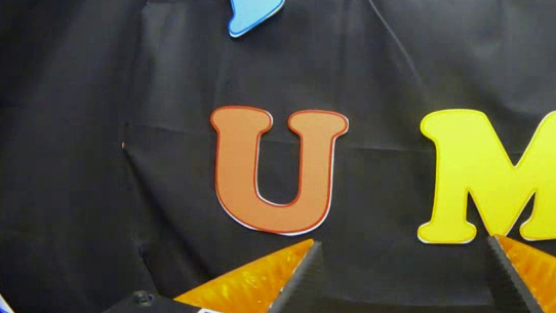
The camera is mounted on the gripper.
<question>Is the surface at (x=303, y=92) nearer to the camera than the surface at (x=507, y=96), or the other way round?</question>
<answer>the surface at (x=507, y=96)</answer>
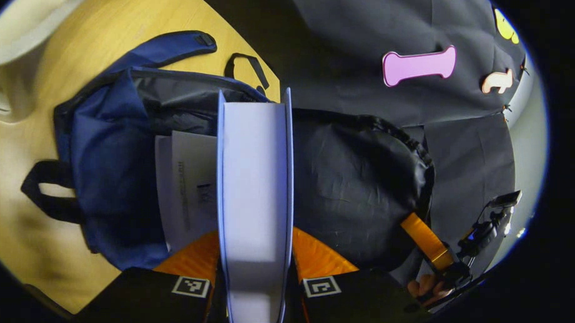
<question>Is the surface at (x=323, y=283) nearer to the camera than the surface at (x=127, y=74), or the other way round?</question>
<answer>the surface at (x=323, y=283)</answer>
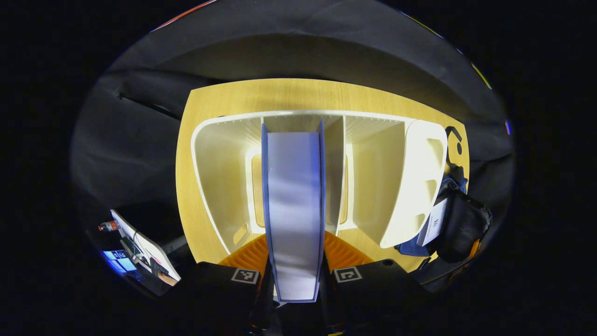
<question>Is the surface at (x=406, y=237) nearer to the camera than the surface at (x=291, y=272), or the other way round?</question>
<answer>the surface at (x=291, y=272)</answer>
